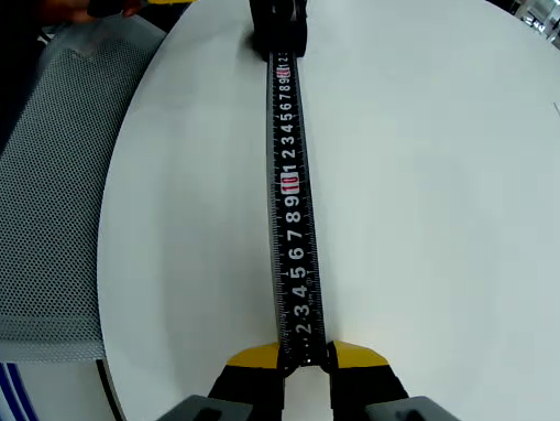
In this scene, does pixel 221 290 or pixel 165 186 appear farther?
pixel 165 186

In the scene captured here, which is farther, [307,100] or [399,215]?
[307,100]

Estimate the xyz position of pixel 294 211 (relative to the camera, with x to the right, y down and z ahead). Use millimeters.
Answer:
(7, 0, 120)

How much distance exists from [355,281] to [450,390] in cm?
11.3

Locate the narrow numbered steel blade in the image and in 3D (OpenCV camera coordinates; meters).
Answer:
[289, 182], at (0.005, -0.015, 0.126)

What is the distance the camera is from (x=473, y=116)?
0.455ft

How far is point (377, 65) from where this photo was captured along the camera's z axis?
16.5 centimetres

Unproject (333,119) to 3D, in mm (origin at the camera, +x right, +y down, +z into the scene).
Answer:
(37, -66, 154)

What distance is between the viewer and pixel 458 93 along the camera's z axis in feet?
0.48

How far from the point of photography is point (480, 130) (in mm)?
134

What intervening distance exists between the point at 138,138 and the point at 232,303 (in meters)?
0.18

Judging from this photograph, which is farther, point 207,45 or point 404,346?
point 207,45

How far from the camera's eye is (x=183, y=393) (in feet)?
0.40

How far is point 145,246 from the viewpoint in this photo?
6.08 inches

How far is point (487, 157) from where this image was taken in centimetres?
12.8

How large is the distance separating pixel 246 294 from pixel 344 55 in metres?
0.21

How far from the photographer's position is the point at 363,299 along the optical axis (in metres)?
0.12
